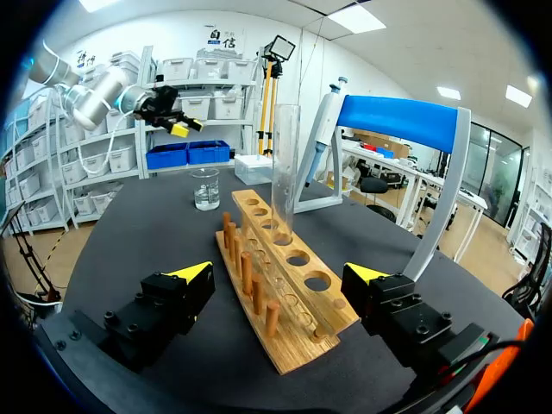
camera proximity the test tube at (285, 172) vs the blue-topped stand at (405, 121)	The test tube.
estimated depth of the spot at (390, 102)	21.5 cm.
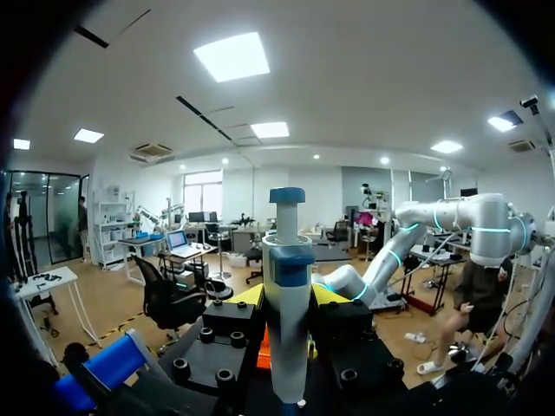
camera proximity the spot at (342, 128) vs the pipette at (285, 261)	The pipette at (285, 261).
estimated depth of the spot at (395, 338)	130.1 cm.
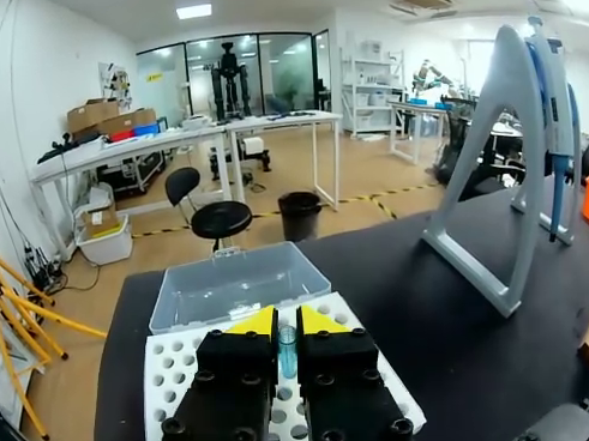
camera proximity the tip box at (174, 381) vs the spot at (202, 243)	The tip box at (174, 381).
estimated depth of the spot at (127, 402)	13.3 cm.
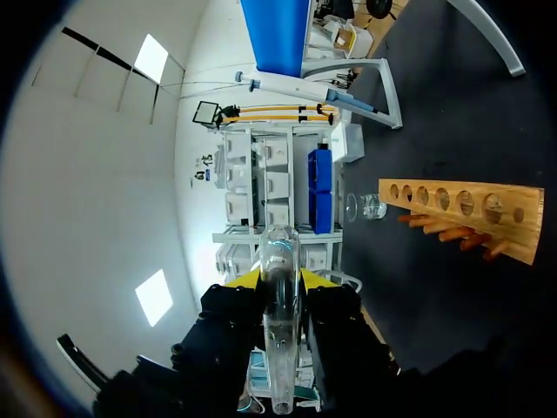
camera proximity the spot at (213, 70) vs the spot at (425, 178)	The spot at (425, 178).
estimated depth of the spot at (238, 198)	185.7 cm.
